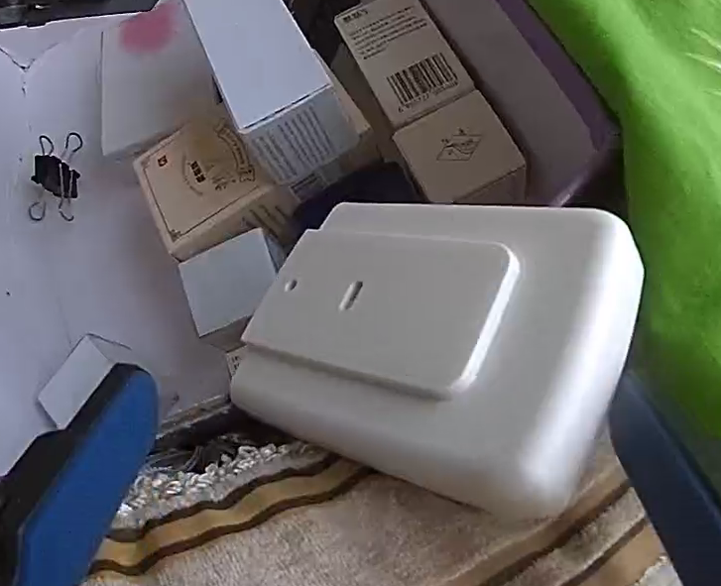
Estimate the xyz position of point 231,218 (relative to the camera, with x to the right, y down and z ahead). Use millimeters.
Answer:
(-51, -29, 237)

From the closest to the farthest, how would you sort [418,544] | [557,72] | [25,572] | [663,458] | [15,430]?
[25,572] < [663,458] < [418,544] < [557,72] < [15,430]

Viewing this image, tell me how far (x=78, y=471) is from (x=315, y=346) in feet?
0.193

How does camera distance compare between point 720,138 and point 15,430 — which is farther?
point 15,430

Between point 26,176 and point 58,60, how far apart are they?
3.60 inches

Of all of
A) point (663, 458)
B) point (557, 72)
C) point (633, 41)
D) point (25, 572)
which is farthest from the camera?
point (557, 72)

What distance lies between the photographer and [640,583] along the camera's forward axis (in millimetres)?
103

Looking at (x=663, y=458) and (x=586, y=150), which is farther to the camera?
(x=586, y=150)

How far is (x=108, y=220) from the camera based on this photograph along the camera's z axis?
30.3 cm

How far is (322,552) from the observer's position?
0.363 ft

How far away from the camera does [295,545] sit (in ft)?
0.368

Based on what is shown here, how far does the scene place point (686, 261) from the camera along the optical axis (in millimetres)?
121

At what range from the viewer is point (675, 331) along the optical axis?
0.121 metres

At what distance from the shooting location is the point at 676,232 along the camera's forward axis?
0.402 feet

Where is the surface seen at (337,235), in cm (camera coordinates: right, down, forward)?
(-0.5, -1.4, 14.4)

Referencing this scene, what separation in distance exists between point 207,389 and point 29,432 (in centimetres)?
8.4

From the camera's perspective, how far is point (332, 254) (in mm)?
142

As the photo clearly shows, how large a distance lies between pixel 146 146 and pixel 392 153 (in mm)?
122

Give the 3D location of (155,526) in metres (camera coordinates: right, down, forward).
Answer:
(-0.045, 0.052, 0.122)

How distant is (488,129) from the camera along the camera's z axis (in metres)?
0.231

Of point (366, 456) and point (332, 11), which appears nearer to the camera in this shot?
point (366, 456)

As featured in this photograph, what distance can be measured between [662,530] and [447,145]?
178mm
